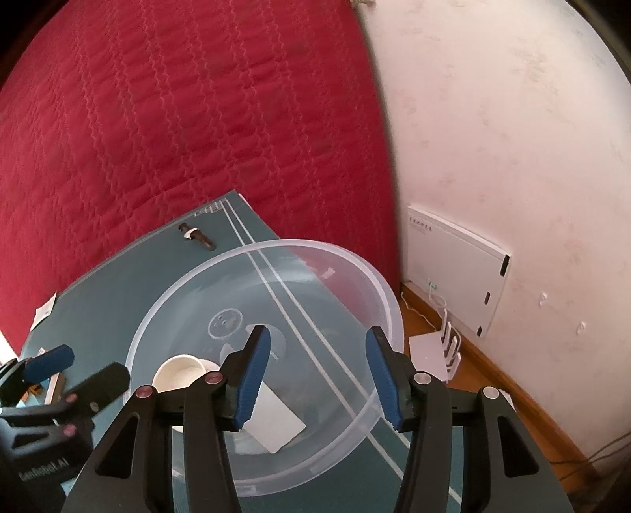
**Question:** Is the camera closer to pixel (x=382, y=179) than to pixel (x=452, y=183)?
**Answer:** nope

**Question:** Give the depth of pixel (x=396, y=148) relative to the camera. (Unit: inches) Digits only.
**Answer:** 27.6

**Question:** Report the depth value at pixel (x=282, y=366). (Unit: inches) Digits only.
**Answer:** 6.7

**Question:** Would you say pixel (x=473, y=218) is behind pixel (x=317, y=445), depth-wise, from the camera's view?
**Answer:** yep

